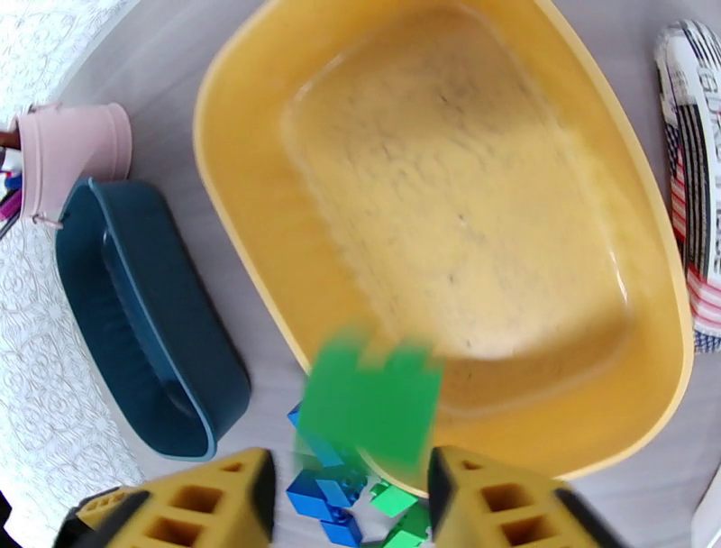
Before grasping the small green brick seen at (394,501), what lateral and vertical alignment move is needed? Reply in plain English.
20 mm to the right and 130 mm down in the gripper's frame.
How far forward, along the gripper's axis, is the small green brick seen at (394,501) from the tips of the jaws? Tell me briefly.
About 60 mm along the axis.
